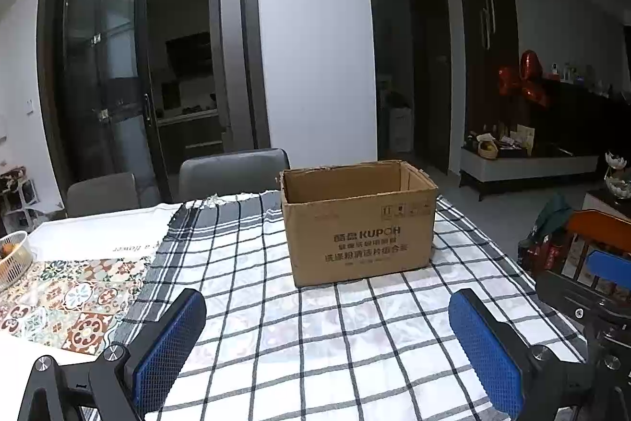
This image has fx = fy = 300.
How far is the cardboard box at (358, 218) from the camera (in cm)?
45.1
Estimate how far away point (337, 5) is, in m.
1.267
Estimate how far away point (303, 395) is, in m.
0.286
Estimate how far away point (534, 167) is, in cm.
223.8
